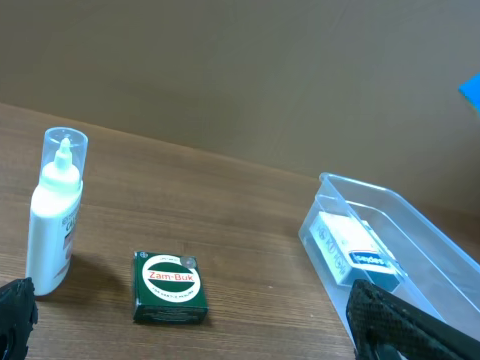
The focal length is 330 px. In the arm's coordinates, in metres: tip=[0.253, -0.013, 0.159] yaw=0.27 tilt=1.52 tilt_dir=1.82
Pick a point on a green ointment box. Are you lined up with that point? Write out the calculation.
Green ointment box: pixel (169, 296)
Spot straight below the gripper: below the image
Error right in the image ≈ 0.024 m
Error up in the image ≈ 0.131 m
Image right, in the arm's axes = (cos(yaw), sin(yaw)) = (cos(0.27), sin(0.27)) = (0.964, 0.267)
Image up, in the arm's axes = (-sin(yaw), cos(yaw)) = (-0.267, 0.964)
Move = error right × image right + error up × image up = 0.024 × (0.964, 0.267) + 0.131 × (-0.267, 0.964) = (-0.012, 0.133) m
Target = tip + move = (0.253, -0.013) + (-0.012, 0.133) = (0.241, 0.120) m
Distance to move = √((-0.012)² + 0.133²) = 0.134 m
Lined up (within 0.02 m)? 0.134 ≥ 0.02, so no
